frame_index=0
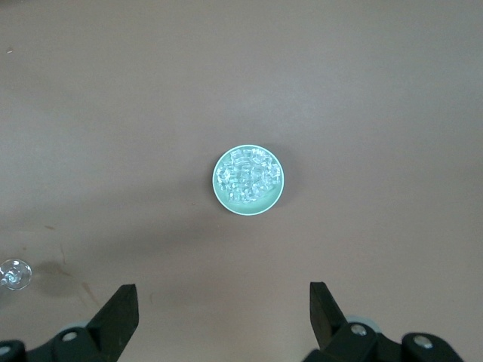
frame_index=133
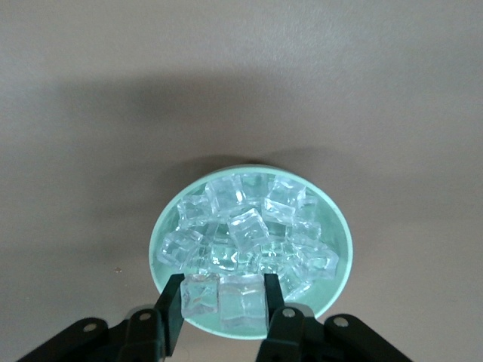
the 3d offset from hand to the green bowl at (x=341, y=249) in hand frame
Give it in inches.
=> Right: 3.0 inches, up: 0.5 inches and forward: 1.2 inches
